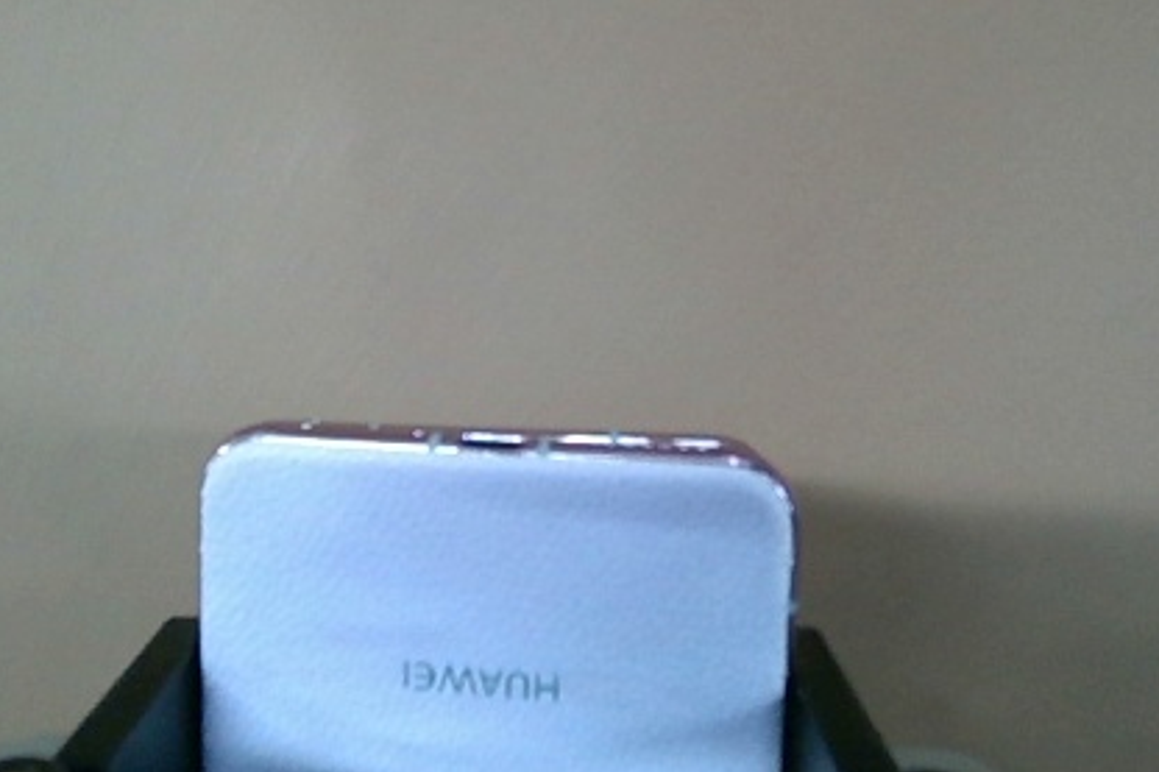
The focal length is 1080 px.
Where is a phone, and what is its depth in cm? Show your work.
Location: (497, 653)
Edges: (204, 677), (784, 677)
Apparent size = 784 − 204 = 580 px
Real size ≈ 7.2 cm
Depth = focal length × real size ÷ apparent size = 1080 × 7.2 ÷ 580 = 13.4 cm
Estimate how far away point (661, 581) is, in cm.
13.1
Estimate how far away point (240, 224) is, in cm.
21.0
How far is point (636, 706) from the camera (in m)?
0.132
